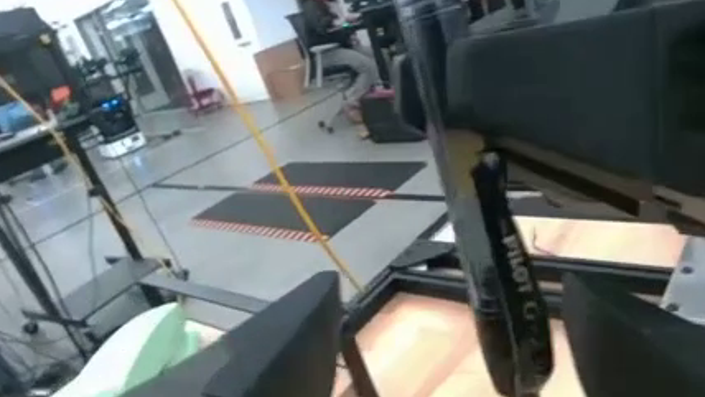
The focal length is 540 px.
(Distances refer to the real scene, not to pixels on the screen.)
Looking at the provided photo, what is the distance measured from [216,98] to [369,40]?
6.585ft

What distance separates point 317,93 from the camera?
539.5cm

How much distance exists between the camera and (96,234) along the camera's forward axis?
3.540m

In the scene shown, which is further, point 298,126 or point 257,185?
point 298,126

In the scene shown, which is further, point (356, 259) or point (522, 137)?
point (356, 259)

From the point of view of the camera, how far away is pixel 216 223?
3.467m

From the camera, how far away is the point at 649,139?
0.271 feet

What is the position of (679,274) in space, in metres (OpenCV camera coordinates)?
(0.282, 0.065, 0.432)

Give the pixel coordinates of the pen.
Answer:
(493, 233)

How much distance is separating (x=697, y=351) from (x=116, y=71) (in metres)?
5.548

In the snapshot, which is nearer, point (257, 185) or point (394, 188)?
point (394, 188)

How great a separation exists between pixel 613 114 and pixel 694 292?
410 millimetres

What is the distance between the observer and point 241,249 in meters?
2.963

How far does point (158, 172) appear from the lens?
4.591m

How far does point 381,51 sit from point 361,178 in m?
1.335

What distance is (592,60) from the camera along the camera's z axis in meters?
0.083

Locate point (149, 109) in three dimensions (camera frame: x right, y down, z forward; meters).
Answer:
(-1.888, -0.832, 5.205)

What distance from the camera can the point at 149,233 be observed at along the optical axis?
11.782 feet
